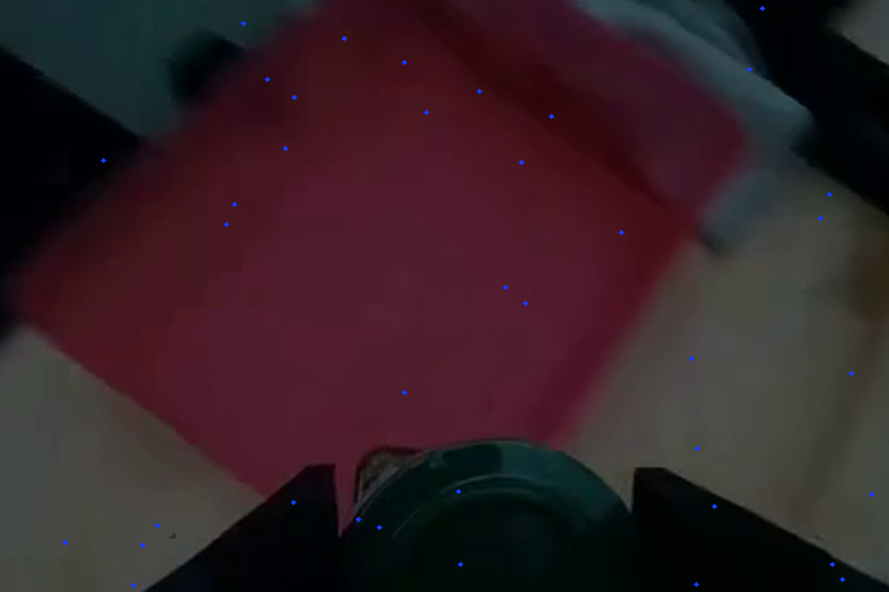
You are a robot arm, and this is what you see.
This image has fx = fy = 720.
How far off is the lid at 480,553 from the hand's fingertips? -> 16mm away.
